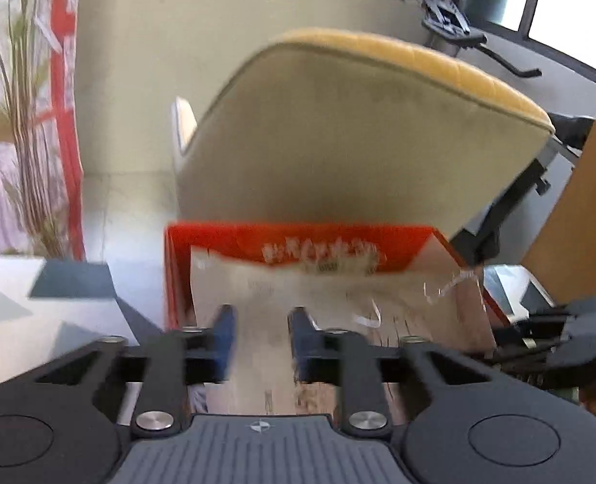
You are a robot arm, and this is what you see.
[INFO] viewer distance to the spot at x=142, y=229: 51.2 inches
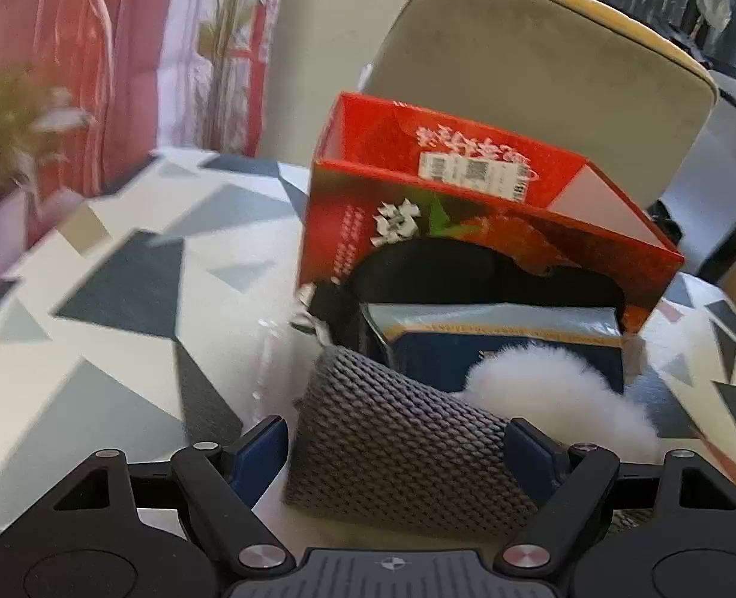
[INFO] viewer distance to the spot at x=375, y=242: 12.2 inches
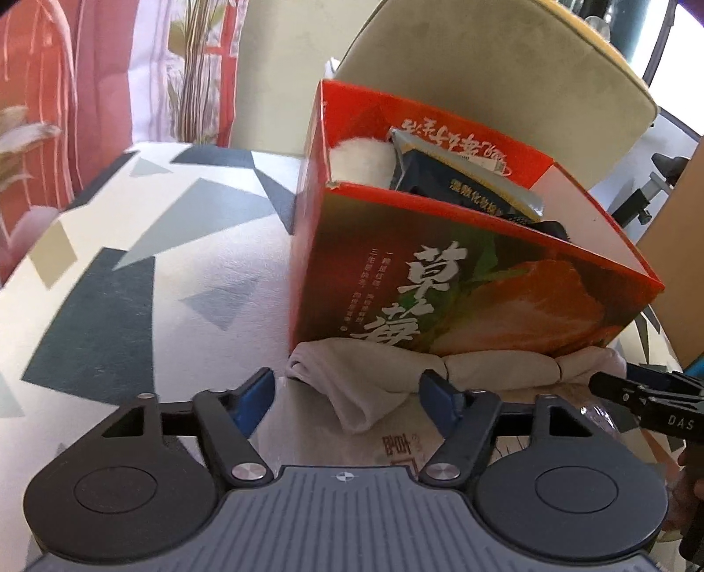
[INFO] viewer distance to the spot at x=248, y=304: 9.3 inches
